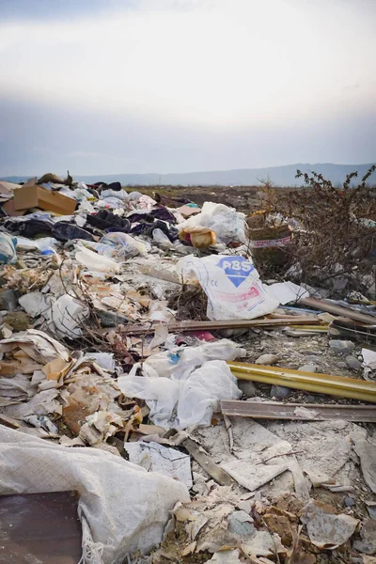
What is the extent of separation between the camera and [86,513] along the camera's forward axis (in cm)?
154

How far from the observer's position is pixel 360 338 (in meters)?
3.50

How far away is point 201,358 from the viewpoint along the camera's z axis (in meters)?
3.02

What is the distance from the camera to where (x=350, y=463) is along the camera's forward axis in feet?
7.10

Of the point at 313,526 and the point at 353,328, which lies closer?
the point at 313,526

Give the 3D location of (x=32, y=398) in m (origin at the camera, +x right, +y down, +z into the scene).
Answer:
(-0.96, 0.71, 2.60)

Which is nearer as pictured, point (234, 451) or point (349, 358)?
point (234, 451)

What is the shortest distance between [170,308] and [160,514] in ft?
8.48

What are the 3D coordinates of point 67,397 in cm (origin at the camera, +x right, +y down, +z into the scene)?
(-73, 70, 256)

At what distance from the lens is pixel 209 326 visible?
11.9ft

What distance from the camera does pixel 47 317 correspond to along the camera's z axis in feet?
11.7

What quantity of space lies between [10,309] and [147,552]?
8.73 ft

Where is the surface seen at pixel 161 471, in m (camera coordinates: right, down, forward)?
(-0.14, 0.96, 2.15)

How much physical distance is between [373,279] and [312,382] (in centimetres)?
235

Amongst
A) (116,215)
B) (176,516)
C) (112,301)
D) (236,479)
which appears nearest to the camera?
(176,516)

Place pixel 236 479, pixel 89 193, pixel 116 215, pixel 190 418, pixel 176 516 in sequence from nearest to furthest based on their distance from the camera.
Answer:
pixel 176 516 < pixel 236 479 < pixel 190 418 < pixel 116 215 < pixel 89 193

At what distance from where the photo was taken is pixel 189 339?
3.43 meters

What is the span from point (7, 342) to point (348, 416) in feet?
7.32

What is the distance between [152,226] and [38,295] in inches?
148

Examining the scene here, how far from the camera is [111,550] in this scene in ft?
4.92

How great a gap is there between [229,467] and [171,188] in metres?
18.2

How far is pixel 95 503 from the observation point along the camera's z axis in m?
1.57

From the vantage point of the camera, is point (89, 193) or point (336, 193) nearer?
point (336, 193)
